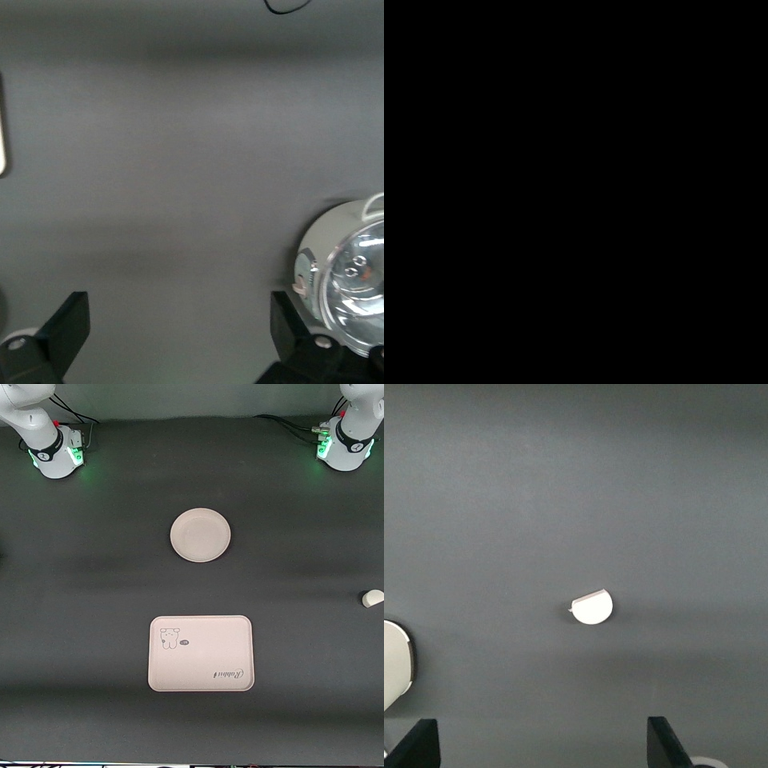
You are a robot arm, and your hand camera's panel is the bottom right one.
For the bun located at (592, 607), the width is 6 centimeters.
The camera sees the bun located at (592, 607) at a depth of 55 centimeters.
